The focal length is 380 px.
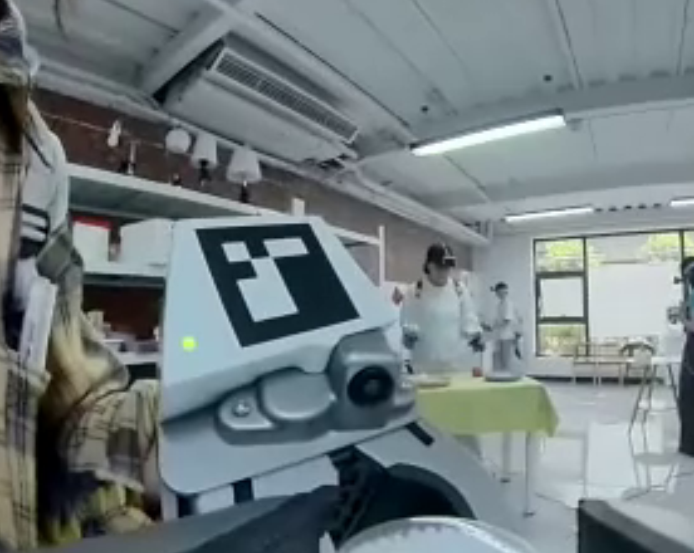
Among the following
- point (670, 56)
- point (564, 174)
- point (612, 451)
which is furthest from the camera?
point (564, 174)

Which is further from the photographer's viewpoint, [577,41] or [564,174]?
[564,174]

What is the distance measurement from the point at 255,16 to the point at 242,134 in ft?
3.366

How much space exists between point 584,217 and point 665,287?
4.701 ft

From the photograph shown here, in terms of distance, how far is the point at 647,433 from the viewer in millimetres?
2545

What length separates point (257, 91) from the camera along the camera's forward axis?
7.799ft

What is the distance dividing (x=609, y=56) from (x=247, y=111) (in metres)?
2.445

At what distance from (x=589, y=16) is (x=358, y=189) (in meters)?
2.595

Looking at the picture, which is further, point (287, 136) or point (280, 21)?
point (287, 136)

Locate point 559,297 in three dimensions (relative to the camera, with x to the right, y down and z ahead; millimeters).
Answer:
(2807, 256, 4532)

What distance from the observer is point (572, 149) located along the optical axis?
3323 millimetres

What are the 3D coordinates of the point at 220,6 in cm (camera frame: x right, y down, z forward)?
(-67.0, -130.5, 171.0)

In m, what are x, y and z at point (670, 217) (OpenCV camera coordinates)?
(4.089, -0.879, 3.781)

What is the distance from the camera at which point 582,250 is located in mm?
4354

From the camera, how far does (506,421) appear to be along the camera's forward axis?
1.728 meters

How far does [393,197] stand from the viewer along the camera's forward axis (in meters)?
4.054

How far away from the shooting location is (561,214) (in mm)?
4466

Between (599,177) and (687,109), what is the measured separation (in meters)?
1.541

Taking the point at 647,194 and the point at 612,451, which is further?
the point at 647,194

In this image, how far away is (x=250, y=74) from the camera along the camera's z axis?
2.295 meters

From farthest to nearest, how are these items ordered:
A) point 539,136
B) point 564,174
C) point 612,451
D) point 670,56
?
point 564,174, point 539,136, point 612,451, point 670,56

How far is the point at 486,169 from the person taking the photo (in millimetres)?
4116

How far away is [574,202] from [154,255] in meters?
4.413
